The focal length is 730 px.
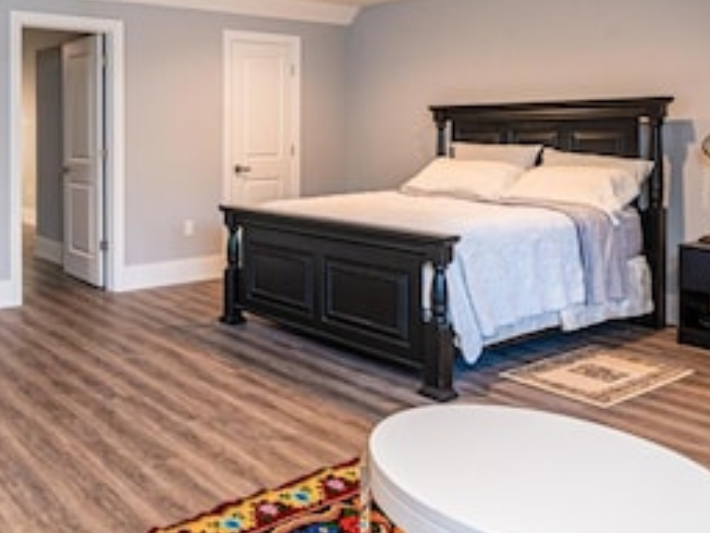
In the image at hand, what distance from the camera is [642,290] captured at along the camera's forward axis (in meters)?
5.33

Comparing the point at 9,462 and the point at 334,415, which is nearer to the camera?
the point at 9,462

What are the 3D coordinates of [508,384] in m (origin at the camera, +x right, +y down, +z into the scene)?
(0.67, 0.53, 4.06)

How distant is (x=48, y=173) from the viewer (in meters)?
6.48

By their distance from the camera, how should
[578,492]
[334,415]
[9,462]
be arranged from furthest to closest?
[334,415] > [9,462] > [578,492]

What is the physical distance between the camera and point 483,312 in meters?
3.92

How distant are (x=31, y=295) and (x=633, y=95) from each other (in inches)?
174

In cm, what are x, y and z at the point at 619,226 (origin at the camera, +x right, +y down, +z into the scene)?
(151, -30, 509)

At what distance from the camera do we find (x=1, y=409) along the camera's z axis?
3080 millimetres

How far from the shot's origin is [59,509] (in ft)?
7.72

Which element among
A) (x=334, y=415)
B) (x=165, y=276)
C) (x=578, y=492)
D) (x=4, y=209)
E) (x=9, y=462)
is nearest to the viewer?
(x=578, y=492)

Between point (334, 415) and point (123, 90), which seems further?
point (123, 90)

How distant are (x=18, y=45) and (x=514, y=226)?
334 cm

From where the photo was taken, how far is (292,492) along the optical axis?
2.63m

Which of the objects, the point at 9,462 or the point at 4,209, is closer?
the point at 9,462

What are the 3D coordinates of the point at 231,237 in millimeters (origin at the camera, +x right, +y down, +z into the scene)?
(-793, -185, 4646)

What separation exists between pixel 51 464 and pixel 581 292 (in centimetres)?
312

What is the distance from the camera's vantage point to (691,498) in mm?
1781

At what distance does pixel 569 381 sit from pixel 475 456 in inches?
95.6

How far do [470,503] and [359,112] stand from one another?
18.6 ft

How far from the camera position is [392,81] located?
668 centimetres

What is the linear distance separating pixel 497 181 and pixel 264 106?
2.08 meters

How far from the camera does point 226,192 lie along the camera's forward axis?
6.11m
